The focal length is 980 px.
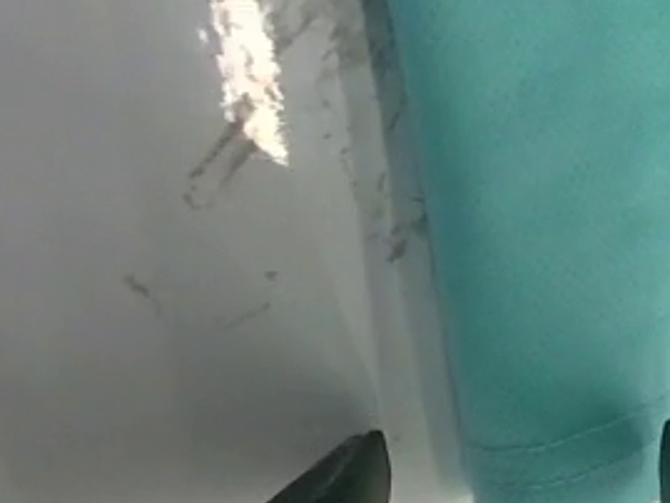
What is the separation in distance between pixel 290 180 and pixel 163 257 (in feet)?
0.06

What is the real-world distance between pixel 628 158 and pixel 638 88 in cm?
1.0

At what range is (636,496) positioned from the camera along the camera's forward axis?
148 mm

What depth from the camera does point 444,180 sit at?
134mm

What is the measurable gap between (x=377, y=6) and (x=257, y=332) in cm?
4.7

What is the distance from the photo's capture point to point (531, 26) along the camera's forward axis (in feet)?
0.43

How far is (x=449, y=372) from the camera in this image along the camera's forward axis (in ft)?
0.50

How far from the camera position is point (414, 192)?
142 mm

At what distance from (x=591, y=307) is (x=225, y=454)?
0.06 m

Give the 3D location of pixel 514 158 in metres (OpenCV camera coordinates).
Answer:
(0.024, -0.013, 0.133)

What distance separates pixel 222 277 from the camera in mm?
135

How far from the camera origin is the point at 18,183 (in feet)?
0.40

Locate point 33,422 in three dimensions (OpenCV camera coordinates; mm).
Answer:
(-37, 22, 131)

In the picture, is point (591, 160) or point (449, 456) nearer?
point (591, 160)

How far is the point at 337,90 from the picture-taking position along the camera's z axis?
0.13 m

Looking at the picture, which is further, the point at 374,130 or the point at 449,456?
the point at 449,456

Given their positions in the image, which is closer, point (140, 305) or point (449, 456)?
point (140, 305)

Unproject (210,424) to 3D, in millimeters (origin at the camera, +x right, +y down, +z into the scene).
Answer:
(-17, 24, 140)

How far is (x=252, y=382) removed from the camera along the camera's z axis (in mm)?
141
